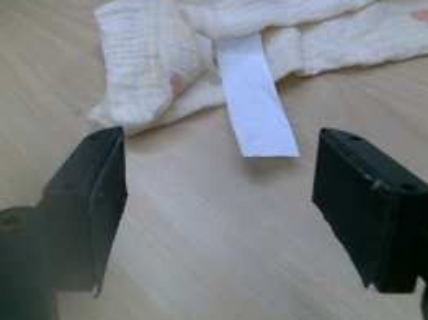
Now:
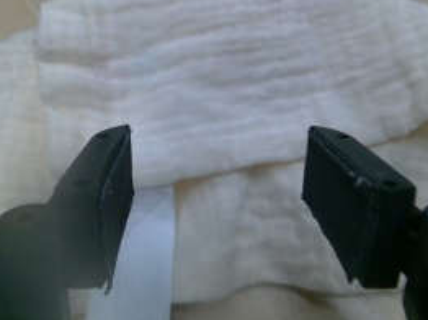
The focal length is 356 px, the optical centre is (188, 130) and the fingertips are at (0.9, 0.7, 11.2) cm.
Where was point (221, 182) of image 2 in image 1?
[285, 32]
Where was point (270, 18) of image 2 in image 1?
out of view
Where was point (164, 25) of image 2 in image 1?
out of view
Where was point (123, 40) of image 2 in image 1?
out of view
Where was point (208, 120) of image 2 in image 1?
[272, 3]
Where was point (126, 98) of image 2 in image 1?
[222, 1]
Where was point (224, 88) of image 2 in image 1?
out of view
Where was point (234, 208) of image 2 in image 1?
[295, 43]
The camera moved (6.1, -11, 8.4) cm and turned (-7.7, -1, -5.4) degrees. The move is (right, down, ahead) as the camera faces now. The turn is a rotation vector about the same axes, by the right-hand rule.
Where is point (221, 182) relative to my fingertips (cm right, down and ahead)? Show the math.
Match in image 1: (285, 32)
Lens distortion: small
Corrected for the turn = (285, 32) rotated by (7.7, 1, 5.4) degrees = (308, -12)
Shift in y = -12 − 182 = -194 px
Pixels from centre = -12 − 130 = -142 px
Depth = (focal length × move down − pixels from centre × move ahead) / shift = (356 × (-11) − (-142) × 8.4) / (-194) = (-3916 − (-1192.8)) / (-194) = -2723.2 / (-194) = 14.0 cm
Right of the camera = (x − centre x) × depth / focal length = (221 − 188) × 14.0 / 356 = 1.3 cm
Down from the camera = (y − centre y) × depth / focal length = (182 − 130) × 14.0 / 356 = 2.0 cm
Offset = (right, down, depth) − fingertips = (1.3, 2.0, 14.0) − (0.9, 0.7, 11.2) = (0.4, 1.3, 2.8) cm
Between the fingers? no
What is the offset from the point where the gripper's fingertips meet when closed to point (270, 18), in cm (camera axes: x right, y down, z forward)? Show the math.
Match in image 1: out of view, so can't triangulate
Estimated depth ≈ 17.7 cm
Right of the camera = (x − centre x) × depth / focal length = (270 − 188) × 17.7 / 356 = 4.1 cm
Down from the camera = (y − centre y) × depth / focal length = (18 − 130) × 17.7 / 356 = -5.6 cm
Offset = (right, down, depth) − fingertips = (4.1, -5.6, 17.7) − (0.9, 0.7, 11.2) = (3.2, -6.3, 6.5) cm
Between the fingers? no
